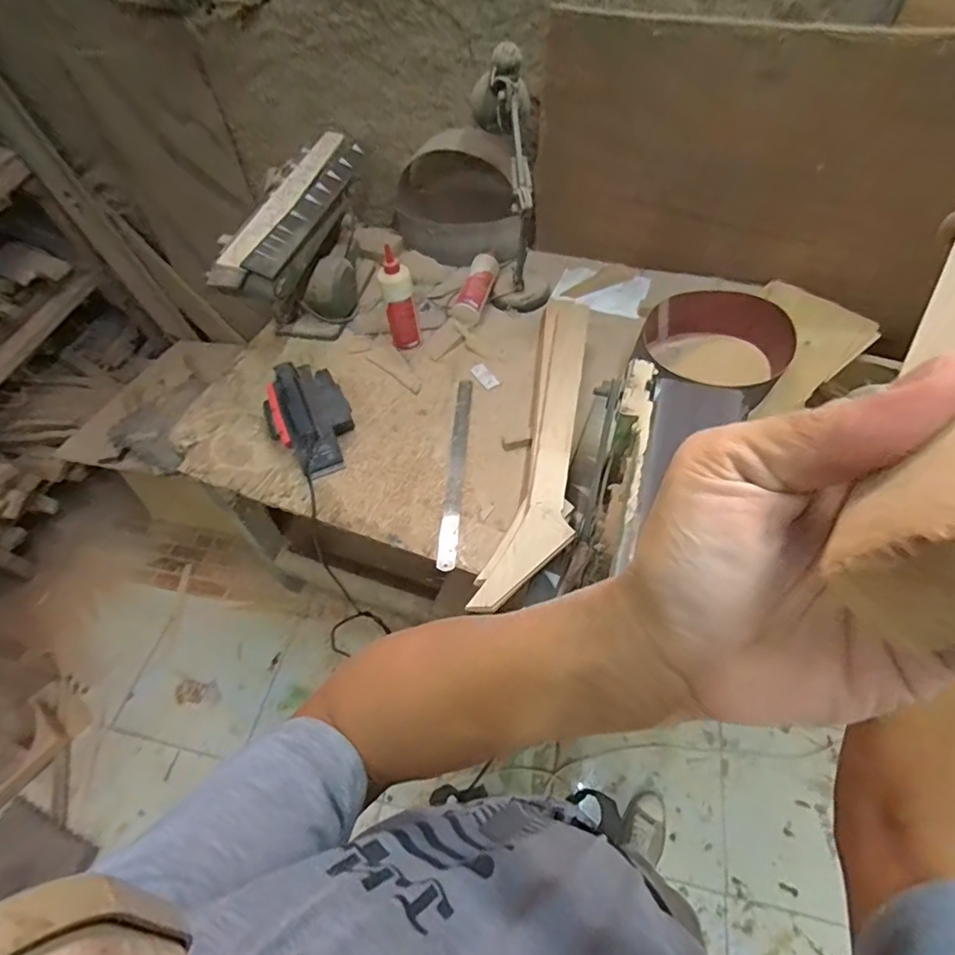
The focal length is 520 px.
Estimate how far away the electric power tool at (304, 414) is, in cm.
98.1
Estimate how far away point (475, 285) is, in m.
1.189
